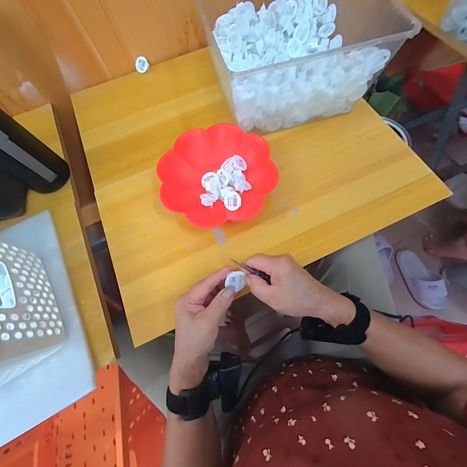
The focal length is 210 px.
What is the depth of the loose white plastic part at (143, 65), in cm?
50.5
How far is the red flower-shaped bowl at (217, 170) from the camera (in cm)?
37.4
